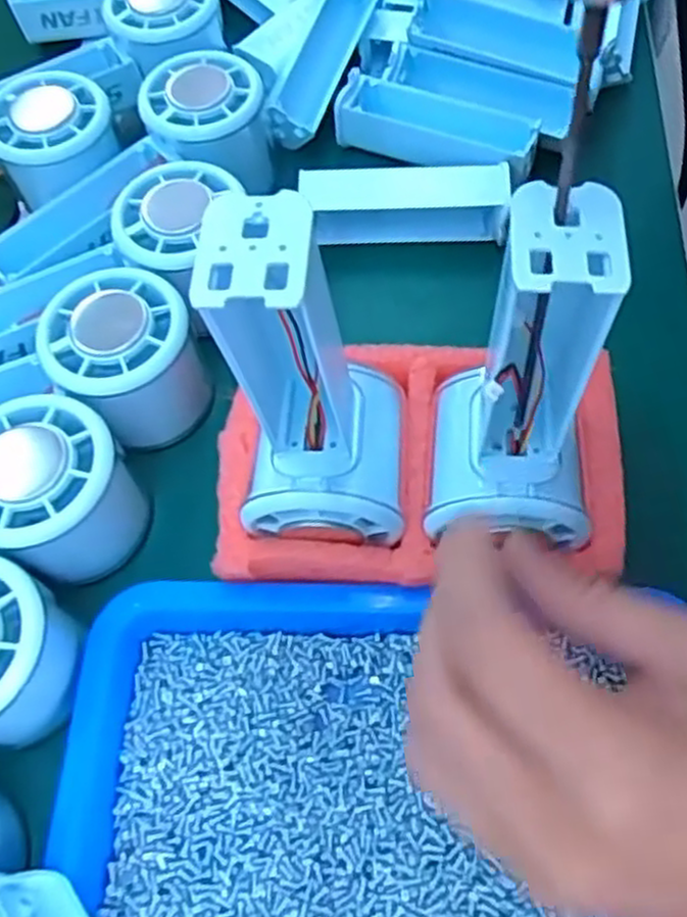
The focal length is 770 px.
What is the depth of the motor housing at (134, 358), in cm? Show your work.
Edges: (58, 292), (202, 420)
Real span: about 7.8 cm
Apparent span = sqrt((202 - 58)^2 + (420 - 292)^2) = 193 px
Depth = focal length * real span / apparent span = 770 * 7.8 / 193 = 31.1 cm
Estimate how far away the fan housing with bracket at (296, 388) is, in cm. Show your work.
Edges: (286, 191), (368, 540)
Real span: about 10.6 cm
Apparent span = sqrt((368 - 286)^2 + (540 - 191)^2) = 359 px
Depth = focal length * real span / apparent span = 770 * 10.6 / 359 = 22.7 cm
